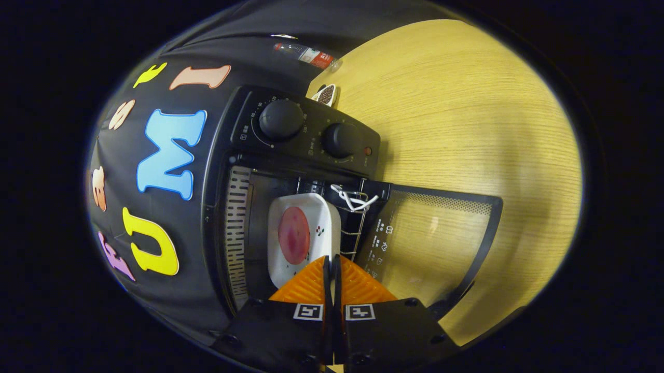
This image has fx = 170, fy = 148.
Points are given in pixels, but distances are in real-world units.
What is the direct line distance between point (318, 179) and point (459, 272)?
7.0 in

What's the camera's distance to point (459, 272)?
4.5 in

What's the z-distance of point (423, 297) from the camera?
5.4 in

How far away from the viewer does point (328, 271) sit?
4.6 in

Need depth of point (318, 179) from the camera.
6.4 in

